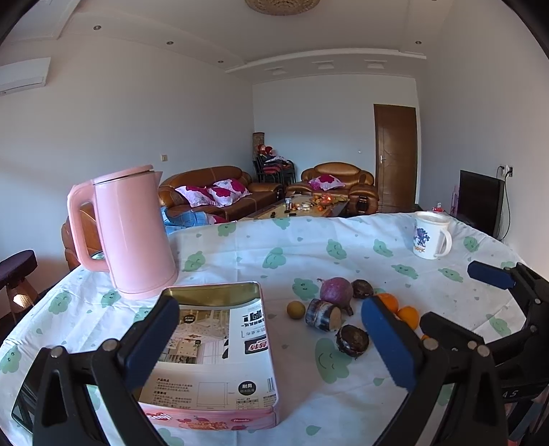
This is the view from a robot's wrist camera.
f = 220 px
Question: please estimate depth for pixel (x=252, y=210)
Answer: 290.2 centimetres

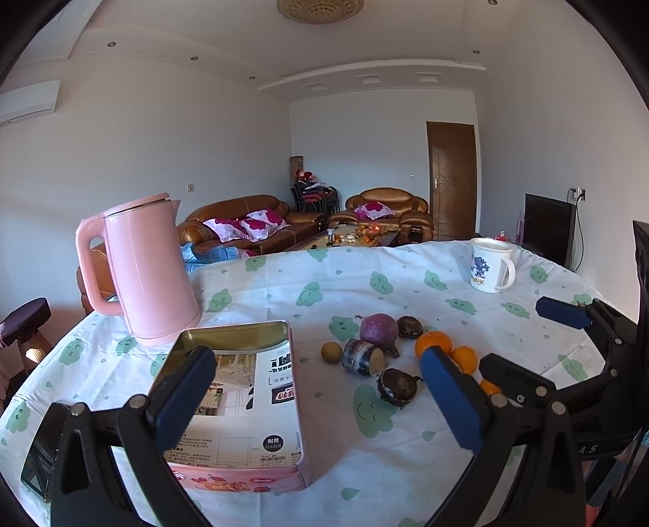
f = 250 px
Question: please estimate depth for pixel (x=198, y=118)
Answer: 241.6 centimetres

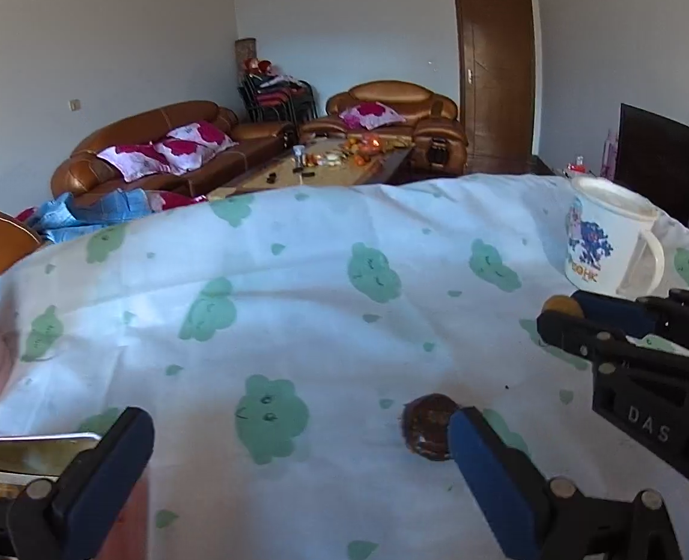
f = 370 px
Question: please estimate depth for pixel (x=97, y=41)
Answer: 195.6 centimetres

